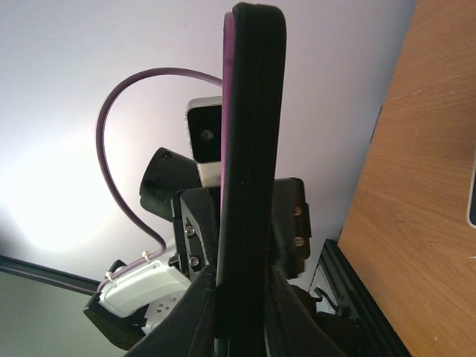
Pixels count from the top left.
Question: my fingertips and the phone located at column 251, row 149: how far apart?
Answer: The distance separating the phone located at column 251, row 149 from the fingertips is 0.047 m.

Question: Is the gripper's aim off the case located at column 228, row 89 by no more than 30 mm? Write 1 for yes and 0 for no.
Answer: 0

